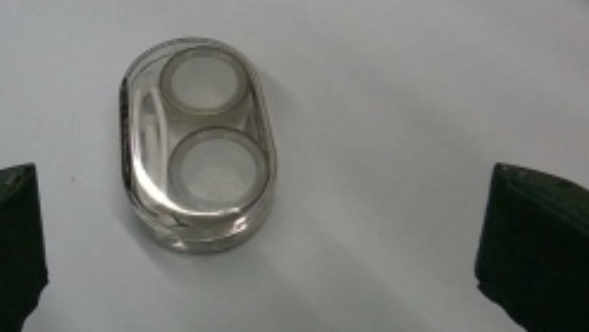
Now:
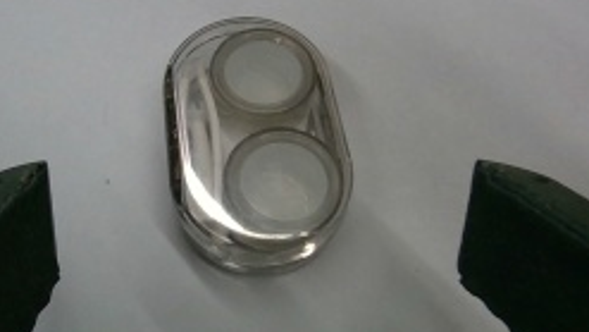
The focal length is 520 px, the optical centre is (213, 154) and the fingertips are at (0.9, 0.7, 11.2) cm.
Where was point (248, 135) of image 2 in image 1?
[190, 133]
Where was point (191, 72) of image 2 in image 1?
[144, 84]
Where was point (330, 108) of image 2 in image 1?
[260, 110]
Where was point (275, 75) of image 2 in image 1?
[214, 84]
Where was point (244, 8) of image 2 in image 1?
[194, 32]
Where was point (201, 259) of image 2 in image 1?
[153, 242]
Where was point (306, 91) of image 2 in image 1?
[241, 97]
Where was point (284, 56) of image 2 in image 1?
[223, 68]
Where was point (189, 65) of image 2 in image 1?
[143, 78]
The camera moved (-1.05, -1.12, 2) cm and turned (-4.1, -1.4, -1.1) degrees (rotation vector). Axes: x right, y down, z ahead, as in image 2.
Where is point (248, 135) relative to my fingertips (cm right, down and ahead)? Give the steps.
Match in image 1: (190, 133)
Lens distortion: small
Without the rotation = (190, 133) rotated by (4.1, 1.4, 1.1) degrees = (203, 95)
Disparity in x = 203 - 248 = -45 px
Pixels from centre = 203 - 213 = -10 px
Depth = (focal length * move right - pixels from centre * move ahead) / disparity = (520 * (-1.05) - (-10) * 2) / (-45) = (-546 - (-20)) / (-45) = -526 / (-45) = 11.7 cm
Right of the camera = (x - centre x) * depth / focal length = (248 - 213) * 11.7 / 520 = 0.8 cm
Down from the camera = (y - centre y) * depth / focal length = (135 - 154) * 11.7 / 520 = -0.4 cm
Offset = (right, down, depth) - fingertips = (0.8, -0.4, 11.7) - (0.9, 0.7, 11.2) = (-0.1, -1.1, 0.5) cm
Is that point where the fingertips would close? maybe
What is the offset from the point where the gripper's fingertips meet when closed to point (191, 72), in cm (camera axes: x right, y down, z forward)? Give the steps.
Match in image 1: (144, 84)
Lens distortion: small
Without the rotation = (144, 84) rotated by (4.1, 1.4, 1.1) degrees = (158, 45)
Disparity in x = 158 - 191 = -33 px
Pixels from centre = 158 - 213 = -55 px
Depth = (focal length * move right - pixels from centre * move ahead) / disparity = (520 * (-1.05) - (-55) * 2) / (-33) = (-546 - (-110)) / (-33) = -436 / (-33) = 13.2 cm
Right of the camera = (x - centre x) * depth / focal length = (191 - 213) * 13.2 / 520 = -0.6 cm
Down from the camera = (y - centre y) * depth / focal length = (72 - 154) * 13.2 / 520 = -2.1 cm
Offset = (right, down, depth) - fingertips = (-0.6, -2.1, 13.2) - (0.9, 0.7, 11.2) = (-1.5, -2.8, 2.0) cm
Is that point where the fingertips would close? no
